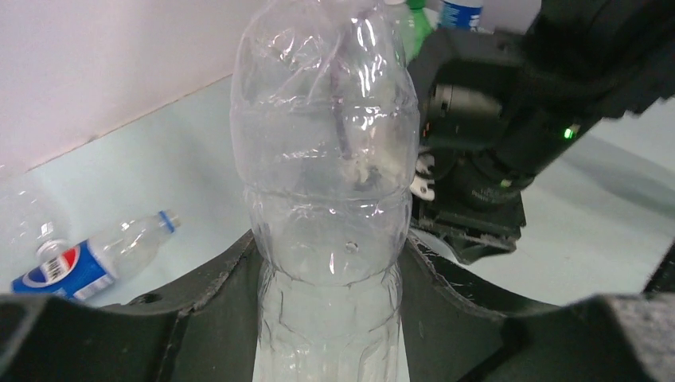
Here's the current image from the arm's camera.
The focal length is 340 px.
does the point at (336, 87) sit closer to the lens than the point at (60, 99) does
yes
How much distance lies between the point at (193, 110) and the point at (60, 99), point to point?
194mm
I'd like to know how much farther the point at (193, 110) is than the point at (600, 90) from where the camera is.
440mm
